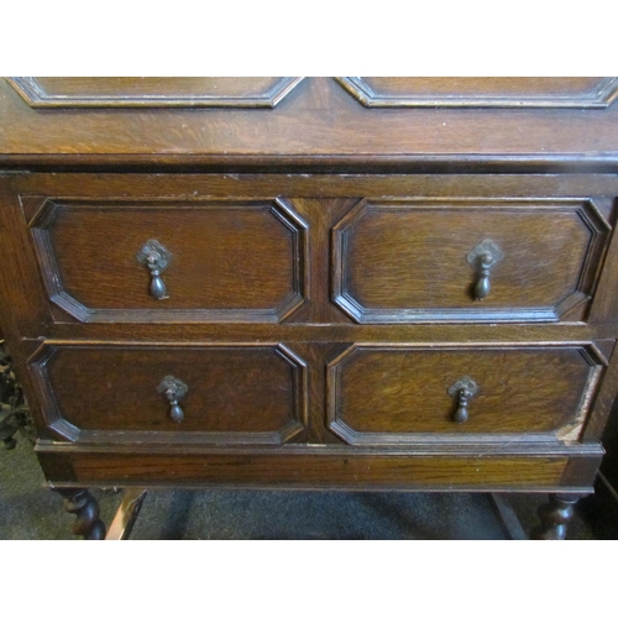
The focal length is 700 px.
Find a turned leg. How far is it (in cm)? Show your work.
Pixel: (84, 513)
Edge pixels: (69, 490), (99, 539)
Apparent size = sqrt((99 - 69)^2 + (539 - 490)^2) = 57 px
Actual size: about 8.6 cm
Depth = focal length * actual size / apparent size = 700 * 8.6 / 57 = 105.6 cm
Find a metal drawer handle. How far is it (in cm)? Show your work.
Pixel: (483, 265)
Edge pixels: (478, 299), (487, 239)
Apparent size = sqrt((487 - 478)^2 + (299 - 239)^2) = 61 px
Actual size: about 7.2 cm
Depth = focal length * actual size / apparent size = 700 * 7.2 / 61 = 82.6 cm
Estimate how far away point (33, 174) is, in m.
0.794
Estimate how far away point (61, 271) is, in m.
0.854
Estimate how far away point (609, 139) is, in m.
0.760
